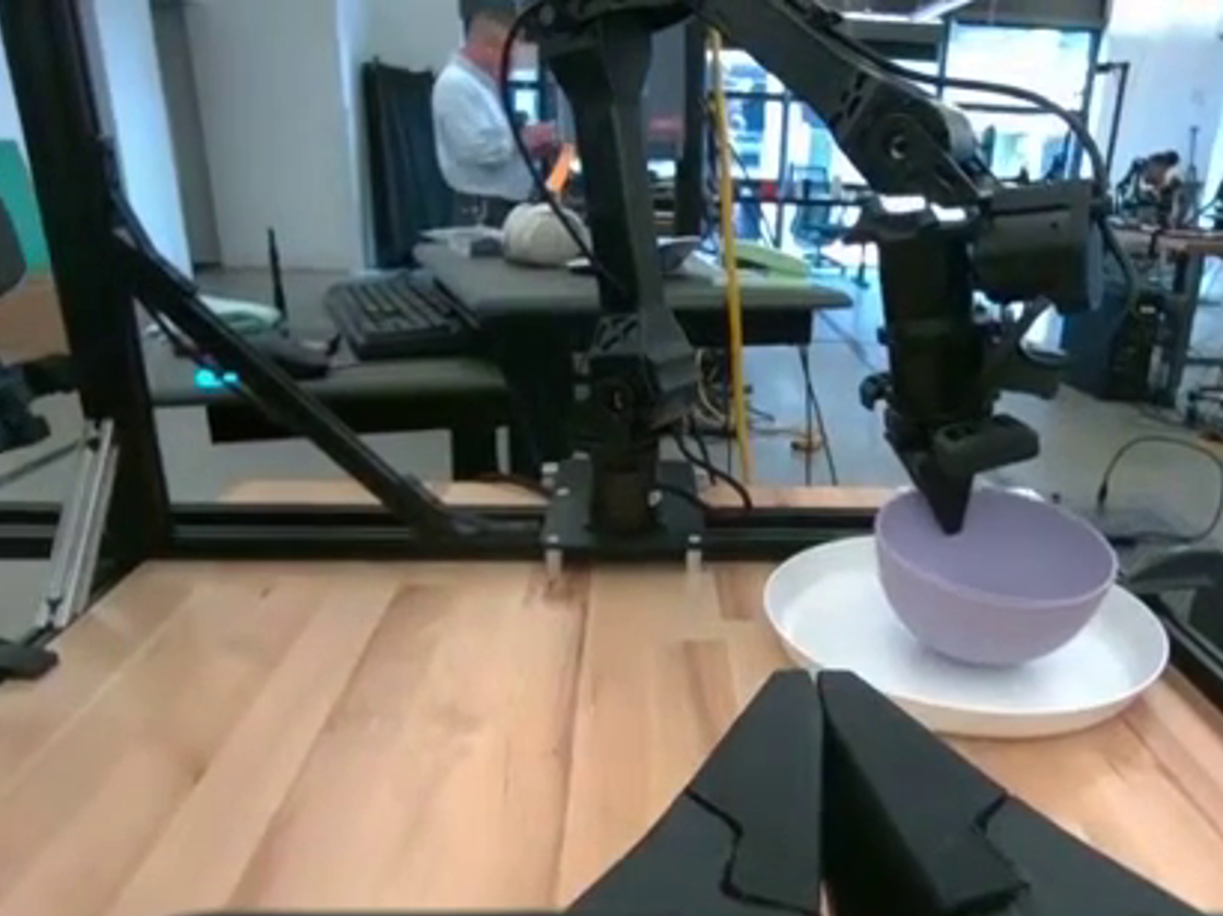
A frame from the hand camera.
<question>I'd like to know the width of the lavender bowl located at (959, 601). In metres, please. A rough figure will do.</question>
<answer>I'd put it at 0.14 m.</answer>
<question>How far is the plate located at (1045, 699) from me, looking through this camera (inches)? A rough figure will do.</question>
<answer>It's roughly 22 in from the lens.</answer>
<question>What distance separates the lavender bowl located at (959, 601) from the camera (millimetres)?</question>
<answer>It's about 551 mm away.</answer>
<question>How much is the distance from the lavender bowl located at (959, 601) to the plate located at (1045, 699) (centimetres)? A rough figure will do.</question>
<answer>Close to 8 cm.</answer>
